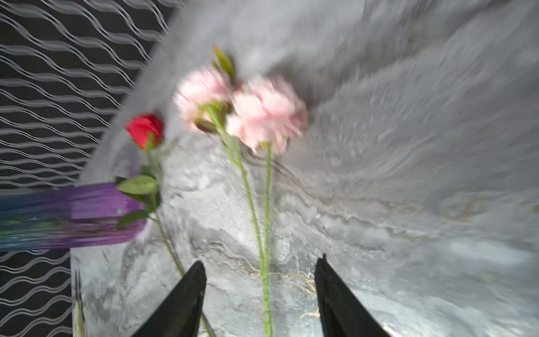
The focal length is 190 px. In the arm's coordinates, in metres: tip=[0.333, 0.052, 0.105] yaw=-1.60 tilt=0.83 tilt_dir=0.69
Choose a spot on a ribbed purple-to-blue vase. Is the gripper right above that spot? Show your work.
Ribbed purple-to-blue vase: at (66, 218)
Spot straight below the gripper: (320, 233)
Gap right in the picture: about -0.324 m
Gap up in the picture: about 0.002 m
Picture right, in the arm's axes = (cos(yaw), sin(yaw)) = (cos(-1.60), sin(-1.60)) = (-0.029, -1.000)
Picture up, in the arm's axes = (-sin(yaw), cos(yaw)) = (1.000, -0.029)
Move = gap right * picture right + gap up * picture up = -0.324 * (-0.029, -1.000) + 0.002 * (1.000, -0.029) = (0.011, 0.324) m
Target = tip + move = (0.333, 0.052) + (0.011, 0.324) = (0.344, 0.376) m
Distance to move = sqrt(0.011^2 + 0.324^2) = 0.324 m
Lined up (within 0.02 m)? 0.324 >= 0.02, so no
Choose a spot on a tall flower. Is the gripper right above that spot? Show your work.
Tall flower: at (268, 118)
Spot straight below the gripper: (320, 233)
Gap right in the picture: about -0.027 m
Gap up in the picture: about 0.096 m
Picture right, in the arm's axes = (cos(yaw), sin(yaw)) = (cos(-1.60), sin(-1.60)) = (-0.029, -1.000)
Picture up, in the arm's axes = (-sin(yaw), cos(yaw)) = (1.000, -0.029)
Move = gap right * picture right + gap up * picture up = -0.027 * (-0.029, -1.000) + 0.096 * (1.000, -0.029) = (0.097, 0.024) m
Target = tip + move = (0.333, 0.052) + (0.097, 0.024) = (0.430, 0.076) m
Distance to move = sqrt(0.097^2 + 0.024^2) = 0.100 m
Lined up (within 0.02 m)? 0.100 >= 0.02, so no
